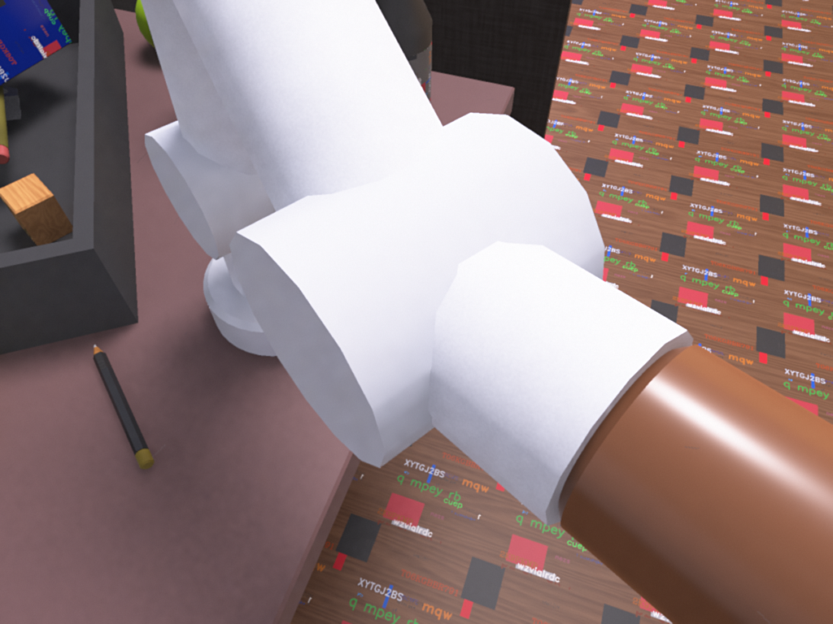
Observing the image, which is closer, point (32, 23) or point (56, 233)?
point (56, 233)

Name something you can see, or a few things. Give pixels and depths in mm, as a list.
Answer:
- block [36, 210]: 446 mm

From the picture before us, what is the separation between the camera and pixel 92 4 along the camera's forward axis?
547 mm

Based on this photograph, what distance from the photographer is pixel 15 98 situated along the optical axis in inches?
21.18

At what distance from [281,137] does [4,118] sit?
0.46 meters

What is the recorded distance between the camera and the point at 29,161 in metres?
0.53

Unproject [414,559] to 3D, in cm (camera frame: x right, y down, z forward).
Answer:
(-0.3, 37.2, 93.4)

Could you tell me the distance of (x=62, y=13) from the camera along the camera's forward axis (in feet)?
2.03

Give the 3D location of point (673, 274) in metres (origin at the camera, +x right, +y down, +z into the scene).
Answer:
(0.527, -0.078, 1.276)

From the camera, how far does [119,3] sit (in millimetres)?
1038

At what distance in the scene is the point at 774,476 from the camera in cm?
10.9

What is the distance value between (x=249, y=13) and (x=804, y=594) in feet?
0.58

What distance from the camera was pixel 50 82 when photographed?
1.968 ft

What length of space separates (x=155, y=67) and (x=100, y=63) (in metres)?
0.12

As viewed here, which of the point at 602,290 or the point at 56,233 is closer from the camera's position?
the point at 602,290

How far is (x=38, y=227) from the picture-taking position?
45.6cm

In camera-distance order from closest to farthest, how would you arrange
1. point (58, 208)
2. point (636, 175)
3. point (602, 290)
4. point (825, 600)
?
point (825, 600)
point (602, 290)
point (58, 208)
point (636, 175)

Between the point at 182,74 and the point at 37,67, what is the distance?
1.552 feet
